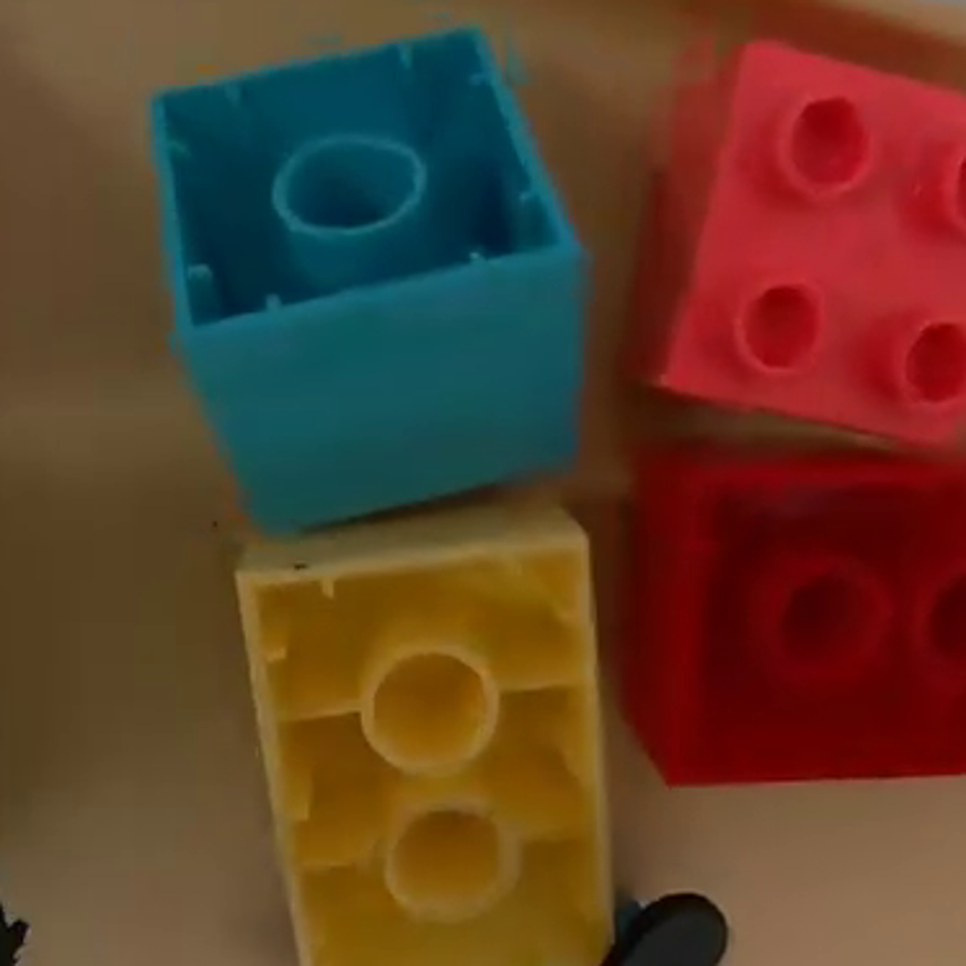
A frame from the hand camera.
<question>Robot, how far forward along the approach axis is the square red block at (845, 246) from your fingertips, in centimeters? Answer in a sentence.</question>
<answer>Along where the gripper points, the separation between its tips and the square red block at (845, 246) is 2.9 cm.</answer>
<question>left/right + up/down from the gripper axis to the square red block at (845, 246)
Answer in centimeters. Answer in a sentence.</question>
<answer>To center the square red block at (845, 246) on the tool axis, the gripper moves 3.4 cm to the right and 5.6 cm up.</answer>
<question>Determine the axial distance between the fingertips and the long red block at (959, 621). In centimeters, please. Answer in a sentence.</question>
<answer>Ignoring sideways offset, the long red block at (959, 621) is ahead of the fingertips along the gripper's pointing direction by 2.4 cm.</answer>
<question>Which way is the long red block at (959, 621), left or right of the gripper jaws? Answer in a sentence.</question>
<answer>From the hand's current position, the long red block at (959, 621) is to the right.</answer>
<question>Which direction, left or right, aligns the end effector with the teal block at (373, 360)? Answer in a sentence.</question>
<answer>In this image, the teal block at (373, 360) sits on the gripper's left.</answer>
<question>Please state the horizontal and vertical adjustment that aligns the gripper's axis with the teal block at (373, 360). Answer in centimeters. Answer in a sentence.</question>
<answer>In the gripper's own frame, pointing the fingers straight at the teal block at (373, 360) calls for a shift of 1.0 cm to the left and 4.9 cm up.</answer>
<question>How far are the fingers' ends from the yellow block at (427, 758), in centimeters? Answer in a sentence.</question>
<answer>From the end effector fingertips to the yellow block at (427, 758) it is 1.6 cm.</answer>
